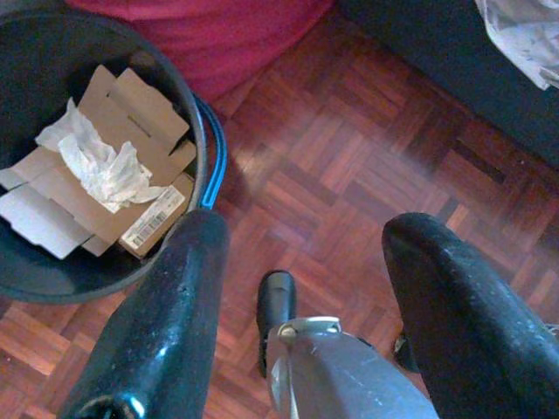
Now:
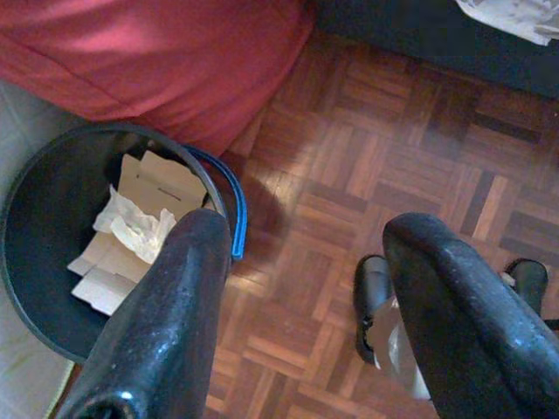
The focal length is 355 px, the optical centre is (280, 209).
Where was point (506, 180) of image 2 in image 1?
[467, 210]
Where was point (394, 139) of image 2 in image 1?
[378, 142]
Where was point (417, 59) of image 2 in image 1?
[419, 72]
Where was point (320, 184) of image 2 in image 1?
[296, 166]
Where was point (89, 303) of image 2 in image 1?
[9, 222]
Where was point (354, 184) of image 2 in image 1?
[329, 176]
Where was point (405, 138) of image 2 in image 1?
[389, 145]
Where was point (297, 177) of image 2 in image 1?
[274, 153]
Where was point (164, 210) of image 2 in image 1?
[127, 143]
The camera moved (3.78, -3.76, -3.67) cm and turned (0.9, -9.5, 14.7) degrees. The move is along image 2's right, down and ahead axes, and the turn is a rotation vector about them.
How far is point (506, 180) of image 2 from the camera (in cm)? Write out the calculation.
In image 1: (467, 210)
Lens distortion: small
Without the rotation = (467, 210) rotated by (-0.9, 9.5, -14.7) degrees = (543, 155)
Disparity in x = 543 - 506 = 37 px
Pixels from centre = 543 - 280 = 263 px
Depth = (focal length × move right - pixels from centre × move ahead) / disparity = (355 × 3.78 - 263 × (-3.67)) / 37 = (1341.9 - (-965.21)) / 37 = 2307.11 / 37 = 62.4 cm
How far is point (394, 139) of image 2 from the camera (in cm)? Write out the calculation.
In image 1: (378, 142)
Lens distortion: small
Without the rotation = (378, 142) rotated by (-0.9, 9.5, -14.7) degrees = (423, 112)
Disparity in x = 423 - 394 = 29 px
Pixels from centre = 423 - 280 = 143 px
Depth = (focal length × move right - pixels from centre × move ahead) / disparity = (355 × 3.78 - 143 × (-3.67)) / 29 = (1341.9 - (-524.81)) / 29 = 1866.71 / 29 = 64.4 cm
